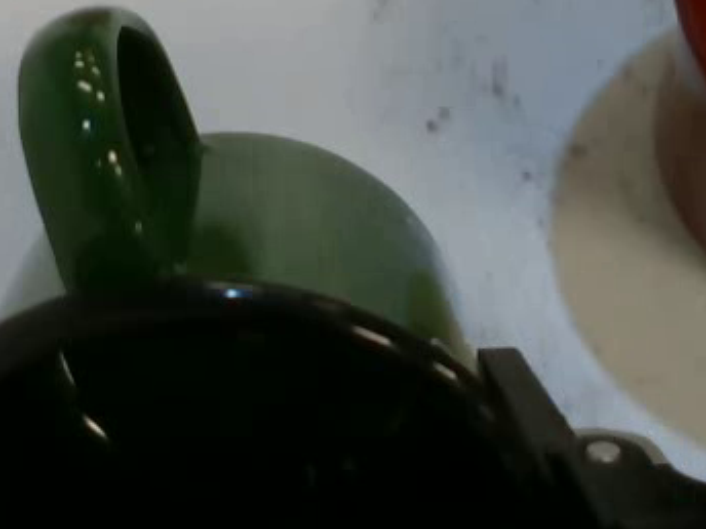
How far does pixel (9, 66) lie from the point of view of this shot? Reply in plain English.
291 mm.
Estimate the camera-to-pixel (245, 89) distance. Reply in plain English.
About 282 mm.
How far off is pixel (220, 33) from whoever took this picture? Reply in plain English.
286 mm or so.
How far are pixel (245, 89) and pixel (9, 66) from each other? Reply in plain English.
Roughly 59 mm in a straight line.
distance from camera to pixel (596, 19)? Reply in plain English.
Looks like 274 mm.
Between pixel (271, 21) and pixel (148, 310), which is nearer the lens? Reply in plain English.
Pixel (148, 310) sits closer.
